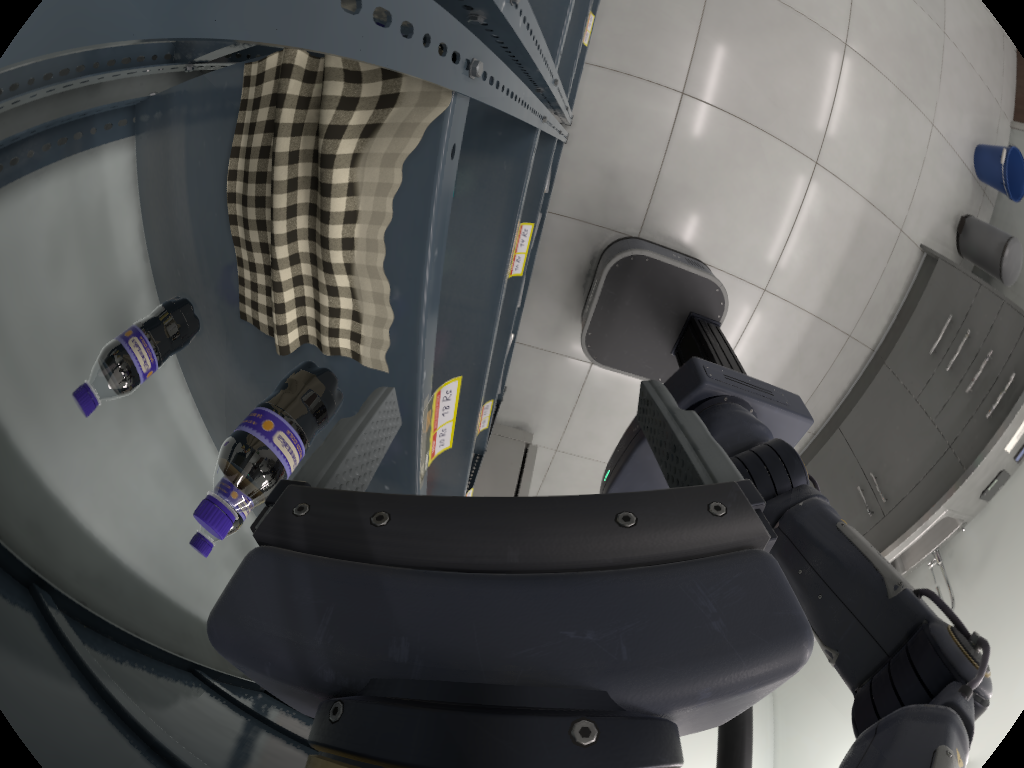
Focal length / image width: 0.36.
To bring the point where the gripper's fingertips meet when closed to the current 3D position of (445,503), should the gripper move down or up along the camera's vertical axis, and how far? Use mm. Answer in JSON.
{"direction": "down", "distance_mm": 17}

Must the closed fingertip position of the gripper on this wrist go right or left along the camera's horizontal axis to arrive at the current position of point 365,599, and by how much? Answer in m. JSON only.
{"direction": "left", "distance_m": 0.027}

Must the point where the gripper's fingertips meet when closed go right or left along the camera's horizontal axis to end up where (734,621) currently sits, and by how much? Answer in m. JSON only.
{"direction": "right", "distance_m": 0.033}

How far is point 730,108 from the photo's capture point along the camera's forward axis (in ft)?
2.873

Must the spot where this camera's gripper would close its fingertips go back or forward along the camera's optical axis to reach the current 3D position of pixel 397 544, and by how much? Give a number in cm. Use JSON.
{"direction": "back", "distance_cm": 10.0}

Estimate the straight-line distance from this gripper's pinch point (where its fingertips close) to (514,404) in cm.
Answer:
169.9

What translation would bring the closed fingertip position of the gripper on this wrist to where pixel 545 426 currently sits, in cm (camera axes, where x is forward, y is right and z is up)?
(174.6, 17.4, -21.5)

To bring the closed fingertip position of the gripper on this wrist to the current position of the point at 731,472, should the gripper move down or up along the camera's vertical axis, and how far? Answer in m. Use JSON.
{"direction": "down", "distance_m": 0.018}

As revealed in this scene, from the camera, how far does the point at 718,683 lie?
0.112 ft

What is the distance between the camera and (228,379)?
0.340 meters

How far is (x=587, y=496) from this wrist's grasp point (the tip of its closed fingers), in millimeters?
92

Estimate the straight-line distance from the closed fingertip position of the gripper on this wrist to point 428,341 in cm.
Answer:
13.1

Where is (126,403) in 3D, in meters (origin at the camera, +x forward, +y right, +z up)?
(0.282, -0.497, -0.025)

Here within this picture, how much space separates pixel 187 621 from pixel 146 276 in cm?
61.1

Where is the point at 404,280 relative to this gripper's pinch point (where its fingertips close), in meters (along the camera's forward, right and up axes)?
(0.068, -0.074, 0.078)

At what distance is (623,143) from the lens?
1.061 meters

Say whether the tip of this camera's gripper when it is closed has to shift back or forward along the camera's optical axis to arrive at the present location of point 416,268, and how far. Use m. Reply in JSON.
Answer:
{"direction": "forward", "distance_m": 0.061}

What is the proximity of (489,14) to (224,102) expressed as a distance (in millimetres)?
209

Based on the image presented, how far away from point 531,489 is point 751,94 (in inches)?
92.55

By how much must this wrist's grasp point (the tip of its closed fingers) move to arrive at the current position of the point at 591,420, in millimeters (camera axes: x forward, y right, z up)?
(1665, 403, -177)
